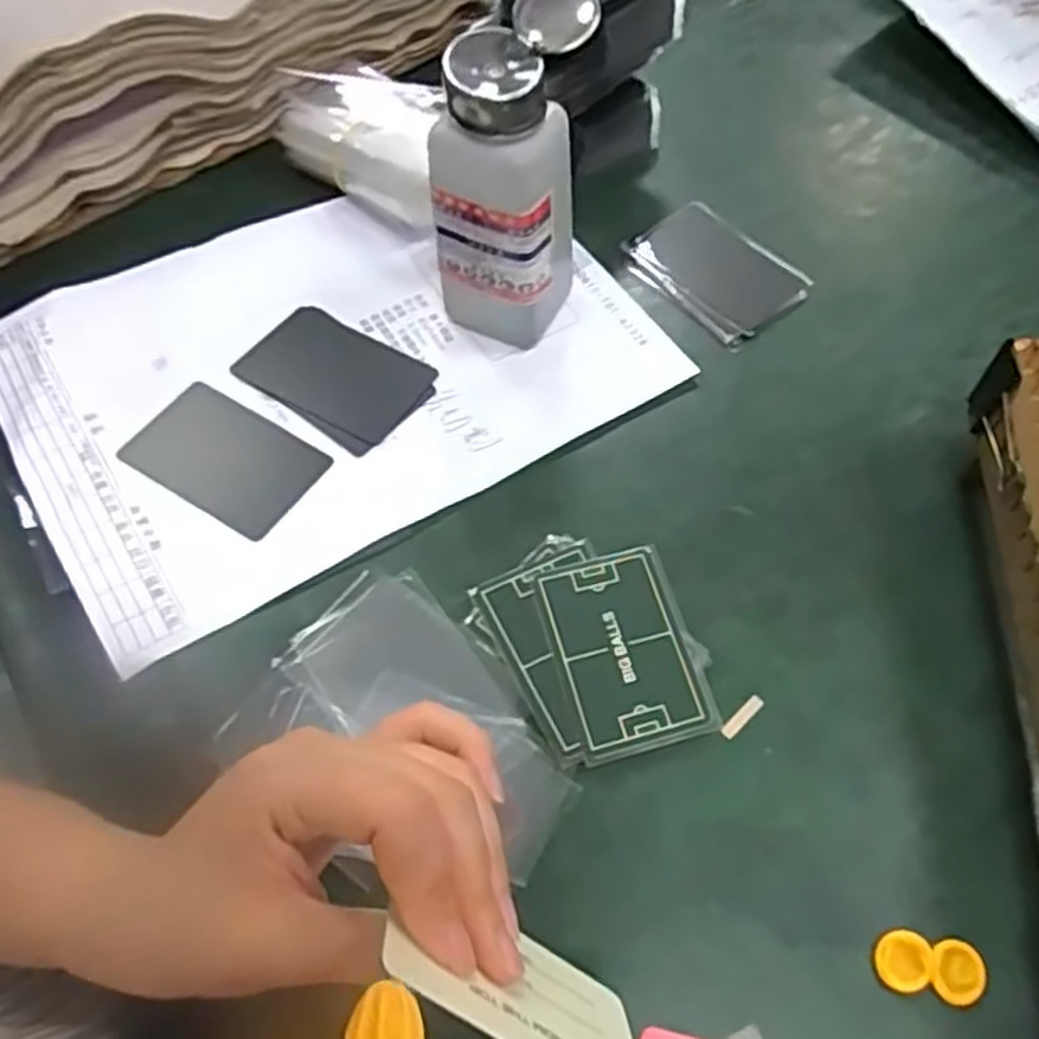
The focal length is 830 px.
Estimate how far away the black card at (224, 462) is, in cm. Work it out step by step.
Opposite edges: (153, 417), (297, 504)
Real span ≈ 7.8 cm
Span in the image = √((297 - 153)² + (504 - 417)²) = 168 px
Depth = focal length × real span / span in the image = 830 × 7.8 / 168 = 38.5 cm
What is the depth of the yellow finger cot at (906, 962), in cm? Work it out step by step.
Opposite edges: (902, 928), (902, 996)
Real span ≈ 2.5 cm
Span in the image = 996 - 928 = 68 px
Depth = focal length × real span / span in the image = 830 × 2.5 / 68 = 30.5 cm
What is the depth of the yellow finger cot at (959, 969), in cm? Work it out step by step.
Opposite edges: (959, 939), (960, 1009)
Real span ≈ 2.5 cm
Span in the image = √((960 - 959)² + (1009 - 939)²) = 70 px
Depth = focal length × real span / span in the image = 830 × 2.5 / 70 = 29.6 cm
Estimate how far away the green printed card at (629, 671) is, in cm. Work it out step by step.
Opposite edges: (600, 554), (656, 749)
Real span ≈ 8.5 cm
Span in the image = √((656 - 600)² + (749 - 554)²) = 203 px
Depth = focal length × real span / span in the image = 830 × 8.5 / 203 = 34.8 cm
